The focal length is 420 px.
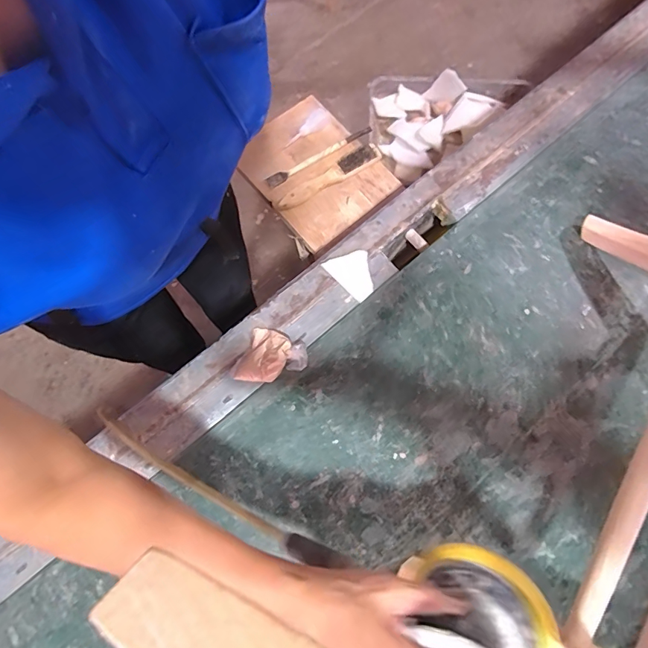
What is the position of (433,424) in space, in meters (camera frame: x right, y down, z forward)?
(0.129, 0.118, 0.500)

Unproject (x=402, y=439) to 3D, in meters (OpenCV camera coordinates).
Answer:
(0.092, 0.135, 0.495)

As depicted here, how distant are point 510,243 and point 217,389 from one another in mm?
423

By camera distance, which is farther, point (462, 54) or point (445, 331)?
point (462, 54)

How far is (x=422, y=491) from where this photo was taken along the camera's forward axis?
0.481 m

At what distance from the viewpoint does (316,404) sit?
497mm

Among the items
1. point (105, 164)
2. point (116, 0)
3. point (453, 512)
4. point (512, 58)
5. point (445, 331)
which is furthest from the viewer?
point (512, 58)

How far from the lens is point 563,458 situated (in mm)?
494

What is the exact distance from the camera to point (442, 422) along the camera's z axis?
0.500m

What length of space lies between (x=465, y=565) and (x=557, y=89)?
0.654m

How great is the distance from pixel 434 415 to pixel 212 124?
391mm

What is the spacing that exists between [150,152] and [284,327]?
31.8 cm

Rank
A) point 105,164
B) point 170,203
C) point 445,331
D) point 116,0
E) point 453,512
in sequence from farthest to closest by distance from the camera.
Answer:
point 445,331, point 453,512, point 170,203, point 105,164, point 116,0

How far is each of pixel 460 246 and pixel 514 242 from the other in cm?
7.4

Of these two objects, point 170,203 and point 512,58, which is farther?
point 512,58

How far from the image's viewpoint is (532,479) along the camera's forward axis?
1.597 ft

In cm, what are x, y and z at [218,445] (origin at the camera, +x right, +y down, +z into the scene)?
(-12.1, 14.0, 48.7)

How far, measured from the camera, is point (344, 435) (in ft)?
1.626

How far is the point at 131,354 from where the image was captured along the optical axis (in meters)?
0.662

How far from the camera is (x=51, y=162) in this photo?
0.198 metres

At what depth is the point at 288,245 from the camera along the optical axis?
125.7 cm

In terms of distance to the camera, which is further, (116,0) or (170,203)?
(170,203)

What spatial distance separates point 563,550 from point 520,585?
17.5cm
